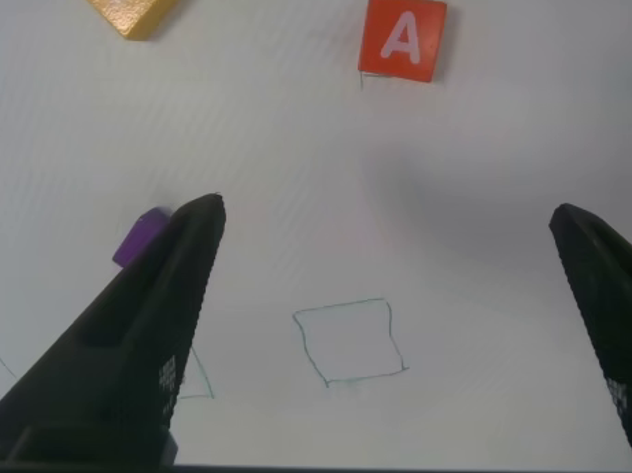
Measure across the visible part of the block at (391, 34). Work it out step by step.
Physical size ≈ 3.0 cm
Opposite edges: (363, 30), (439, 42)
Apparent size = √((439 - 363)² + (42 - 30)²) = 77 px
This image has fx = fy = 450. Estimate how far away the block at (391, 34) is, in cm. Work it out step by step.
Distance from the camera = focal length × physical size / apparent size = 450 × 3.0 / 77 = 17.5 cm
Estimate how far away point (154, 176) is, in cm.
21.2
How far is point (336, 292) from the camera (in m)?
0.23
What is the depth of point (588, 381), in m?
0.24
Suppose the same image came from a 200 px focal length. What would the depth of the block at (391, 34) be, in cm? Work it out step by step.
Distance from the camera = focal length × physical size / apparent size = 200 × 3.0 / 77 = 7.8 cm
